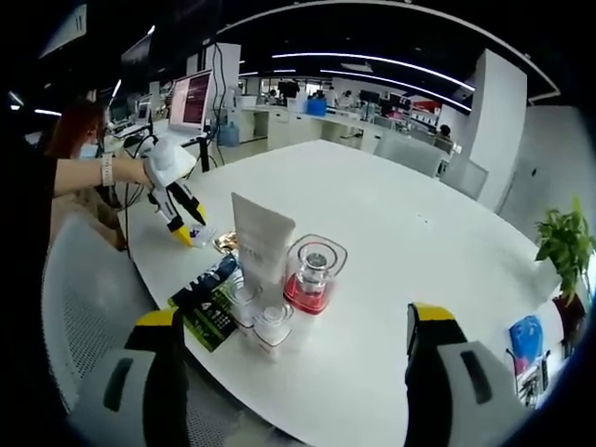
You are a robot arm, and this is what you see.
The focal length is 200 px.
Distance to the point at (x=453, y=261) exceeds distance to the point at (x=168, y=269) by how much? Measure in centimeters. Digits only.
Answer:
7.4
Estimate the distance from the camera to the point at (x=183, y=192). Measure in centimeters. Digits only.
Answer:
34.0
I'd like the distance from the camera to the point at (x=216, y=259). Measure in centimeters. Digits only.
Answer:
32.8
